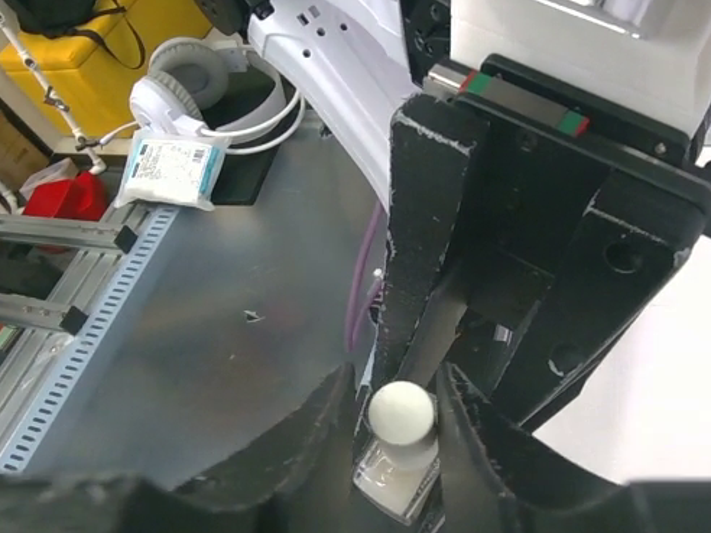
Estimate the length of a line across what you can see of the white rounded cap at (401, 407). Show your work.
Real span ≈ 1.5 cm
Opposite edges: (401, 382), (401, 445)
Span in pixels = 445 - 382 = 63 px
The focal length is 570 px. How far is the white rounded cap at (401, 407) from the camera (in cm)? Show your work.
Depth = focal length * real span / span in pixels = 570 * 1.5 / 63 = 13.6 cm
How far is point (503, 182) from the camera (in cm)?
13.7
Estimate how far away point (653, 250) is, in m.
0.109
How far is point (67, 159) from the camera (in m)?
2.220
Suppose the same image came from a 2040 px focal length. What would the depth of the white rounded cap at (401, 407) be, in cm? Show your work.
Depth = focal length * real span / span in pixels = 2040 * 1.5 / 63 = 48.6 cm
